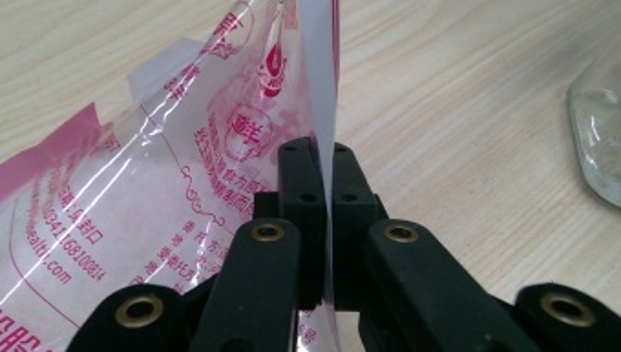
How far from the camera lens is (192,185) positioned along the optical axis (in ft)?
0.513

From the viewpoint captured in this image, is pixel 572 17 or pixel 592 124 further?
pixel 572 17

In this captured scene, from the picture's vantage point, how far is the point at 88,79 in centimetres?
17.7

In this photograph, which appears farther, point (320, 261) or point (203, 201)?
point (203, 201)

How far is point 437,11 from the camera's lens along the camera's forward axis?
0.224 meters

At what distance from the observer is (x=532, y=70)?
0.207m

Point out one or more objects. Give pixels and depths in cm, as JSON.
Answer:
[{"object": "pink-printed bag", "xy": [174, 181], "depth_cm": 15.6}]

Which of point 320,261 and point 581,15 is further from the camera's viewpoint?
point 581,15

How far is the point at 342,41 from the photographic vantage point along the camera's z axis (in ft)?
0.674

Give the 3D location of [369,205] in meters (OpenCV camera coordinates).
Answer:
(0.012, 0.006, 0.083)

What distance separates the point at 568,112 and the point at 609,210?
5.1 centimetres

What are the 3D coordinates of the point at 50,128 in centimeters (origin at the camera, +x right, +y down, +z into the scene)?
(-11.1, -2.0, 16.2)

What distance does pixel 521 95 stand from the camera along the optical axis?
19.7 centimetres

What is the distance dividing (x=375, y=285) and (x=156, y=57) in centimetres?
16.0

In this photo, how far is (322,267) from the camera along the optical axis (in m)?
0.086

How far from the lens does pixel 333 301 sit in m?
0.085

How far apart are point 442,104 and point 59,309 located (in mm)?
177

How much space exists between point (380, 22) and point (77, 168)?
0.166 meters
